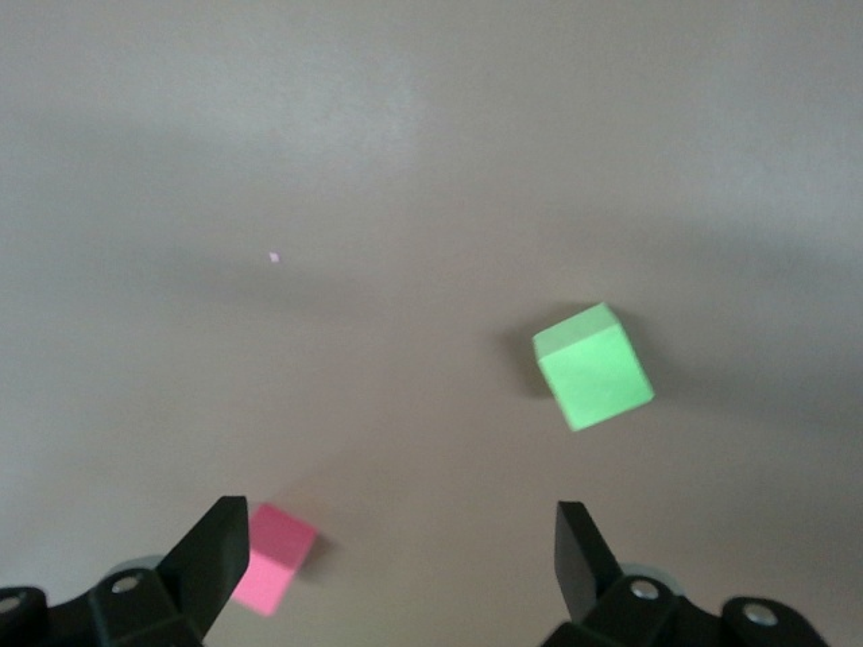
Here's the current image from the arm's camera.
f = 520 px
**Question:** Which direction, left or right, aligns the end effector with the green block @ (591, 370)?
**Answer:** Right.

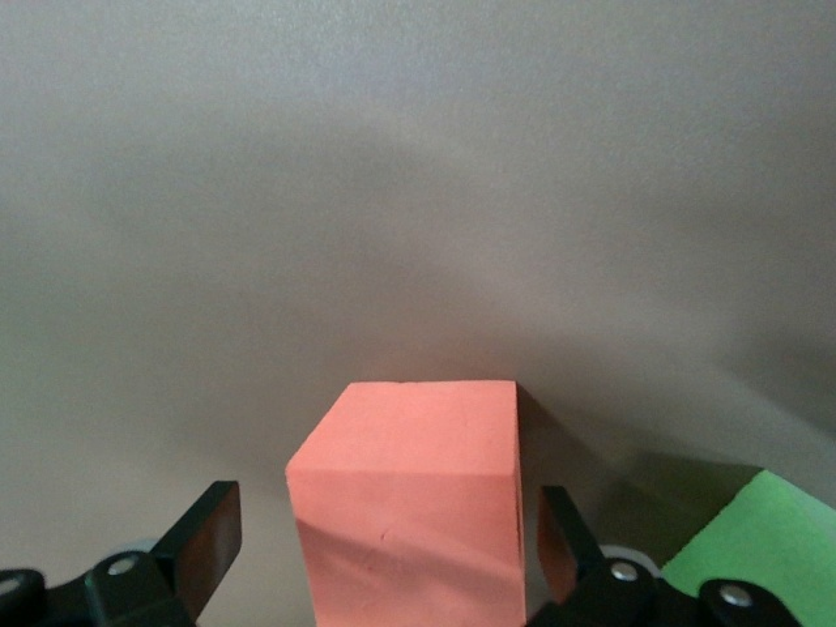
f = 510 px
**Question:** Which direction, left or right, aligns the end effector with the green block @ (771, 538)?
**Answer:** Right.

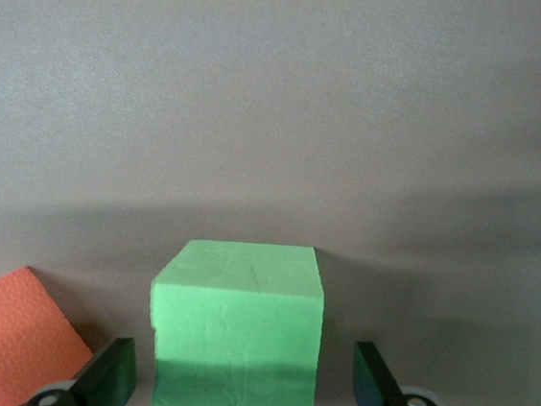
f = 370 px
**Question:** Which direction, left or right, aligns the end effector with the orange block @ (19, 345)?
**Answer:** Left.

